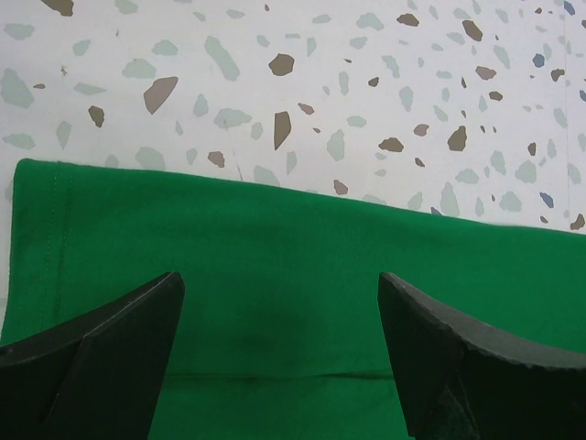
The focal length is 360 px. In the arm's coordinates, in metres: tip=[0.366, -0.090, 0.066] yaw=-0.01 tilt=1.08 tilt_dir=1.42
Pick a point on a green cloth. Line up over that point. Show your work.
Green cloth: at (279, 357)
Going straight down, the gripper lands at: (257, 287)
Gap right in the picture ≈ 0.013 m
Gap up in the picture ≈ -0.037 m
Picture right, in the arm's axes = (cos(yaw), sin(yaw)) = (cos(-0.01), sin(-0.01)) = (1.000, -0.010)
Picture up, in the arm's axes = (-sin(yaw), cos(yaw)) = (0.010, 1.000)
Move = gap right * picture right + gap up * picture up = 0.013 * (1.000, -0.010) + (-0.037) * (0.010, 1.000) = (0.013, -0.037) m
Goal = tip + move = (0.366, -0.090) + (0.013, -0.037) = (0.379, -0.127) m
Length of the move = sqrt(0.013^2 + (-0.037)^2) = 0.039 m
Lined up before moving (within 0.02 m)? 0.039 >= 0.02, so no
